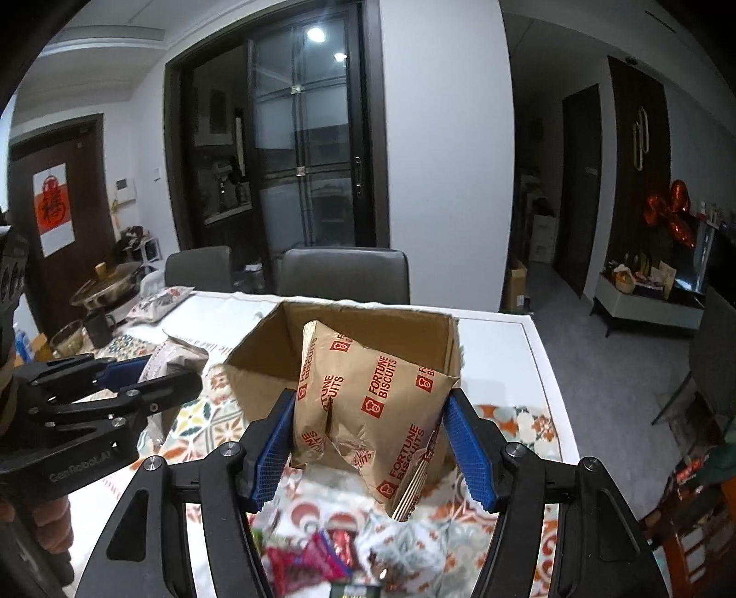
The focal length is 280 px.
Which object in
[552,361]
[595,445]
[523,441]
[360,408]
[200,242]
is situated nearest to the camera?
[360,408]

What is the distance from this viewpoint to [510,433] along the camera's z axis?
1.109 feet

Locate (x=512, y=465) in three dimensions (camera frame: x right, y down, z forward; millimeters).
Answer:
(39, 41, 64)

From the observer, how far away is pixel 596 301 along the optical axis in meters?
1.866

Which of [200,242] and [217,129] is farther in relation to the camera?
[217,129]

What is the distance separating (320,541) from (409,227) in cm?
131.0

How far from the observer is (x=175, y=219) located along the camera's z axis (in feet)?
5.265

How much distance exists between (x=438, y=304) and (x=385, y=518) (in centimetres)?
131.4

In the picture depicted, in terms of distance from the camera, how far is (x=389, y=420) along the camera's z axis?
0.092 m

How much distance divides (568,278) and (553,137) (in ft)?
5.798

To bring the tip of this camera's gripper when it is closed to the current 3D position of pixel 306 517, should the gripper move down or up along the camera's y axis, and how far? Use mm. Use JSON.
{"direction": "down", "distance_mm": 188}

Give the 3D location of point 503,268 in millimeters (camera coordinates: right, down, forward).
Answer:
(655, -243, 1304)

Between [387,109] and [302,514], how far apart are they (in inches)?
56.01

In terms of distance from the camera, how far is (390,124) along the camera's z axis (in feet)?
3.560

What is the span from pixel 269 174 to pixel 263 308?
1149mm

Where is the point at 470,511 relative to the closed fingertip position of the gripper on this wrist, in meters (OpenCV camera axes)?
(0.109, 0.181, 0.121)

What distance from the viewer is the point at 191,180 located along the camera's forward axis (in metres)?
1.618

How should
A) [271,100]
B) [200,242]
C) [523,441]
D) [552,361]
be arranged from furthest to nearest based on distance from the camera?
[200,242], [552,361], [271,100], [523,441]

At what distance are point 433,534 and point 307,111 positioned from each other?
171.1cm

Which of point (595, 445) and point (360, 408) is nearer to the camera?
point (360, 408)

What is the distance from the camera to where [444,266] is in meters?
1.378

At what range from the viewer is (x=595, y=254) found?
74.51 inches

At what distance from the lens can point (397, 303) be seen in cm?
70.5

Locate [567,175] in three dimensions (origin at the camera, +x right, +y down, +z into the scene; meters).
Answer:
(2.175, -1.569, 2.314)

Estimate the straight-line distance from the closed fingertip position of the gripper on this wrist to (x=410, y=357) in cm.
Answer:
24.4

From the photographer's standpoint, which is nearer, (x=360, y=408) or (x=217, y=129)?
(x=360, y=408)

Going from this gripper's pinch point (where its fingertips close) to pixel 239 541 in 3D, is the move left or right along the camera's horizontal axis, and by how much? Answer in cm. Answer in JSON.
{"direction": "left", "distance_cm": 2.8}
